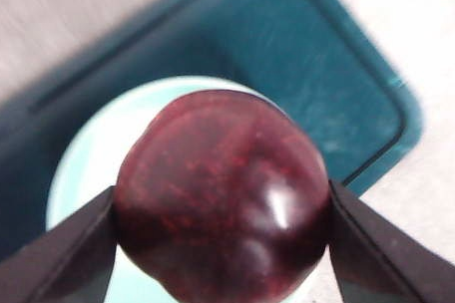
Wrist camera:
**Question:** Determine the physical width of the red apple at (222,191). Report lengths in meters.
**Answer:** 0.051 m

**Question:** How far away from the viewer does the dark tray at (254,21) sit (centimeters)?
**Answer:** 27.9 cm

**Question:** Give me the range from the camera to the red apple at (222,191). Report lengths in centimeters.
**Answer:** 9.9 cm

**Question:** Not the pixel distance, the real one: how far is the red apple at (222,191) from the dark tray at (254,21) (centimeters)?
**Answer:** 19.1 cm

